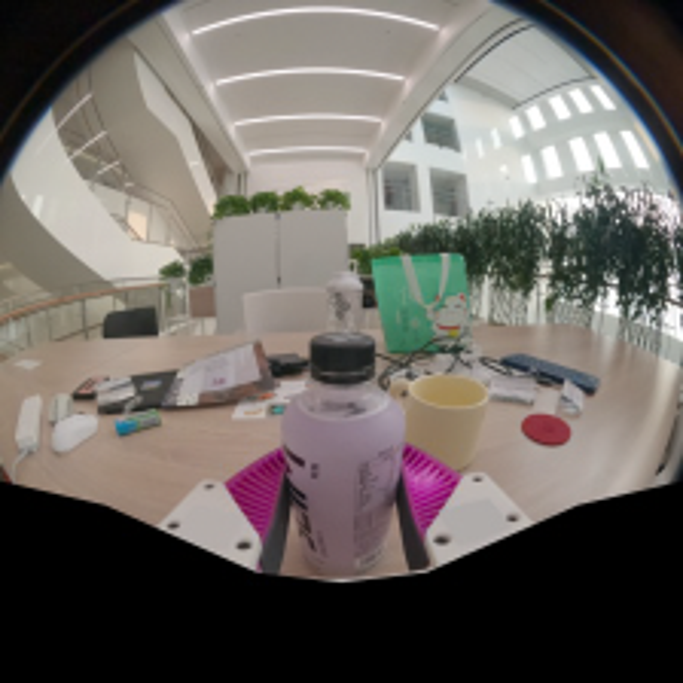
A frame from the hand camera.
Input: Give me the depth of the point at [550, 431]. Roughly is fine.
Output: 1 foot
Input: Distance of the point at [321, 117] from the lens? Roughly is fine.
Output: 16 feet
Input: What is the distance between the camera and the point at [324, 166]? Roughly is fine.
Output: 23 feet
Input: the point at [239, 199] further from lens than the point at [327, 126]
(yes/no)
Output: No
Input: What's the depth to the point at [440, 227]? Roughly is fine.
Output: 12 feet
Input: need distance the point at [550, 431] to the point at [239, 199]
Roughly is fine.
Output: 11 feet
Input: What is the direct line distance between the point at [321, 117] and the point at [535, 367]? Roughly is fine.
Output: 23 feet
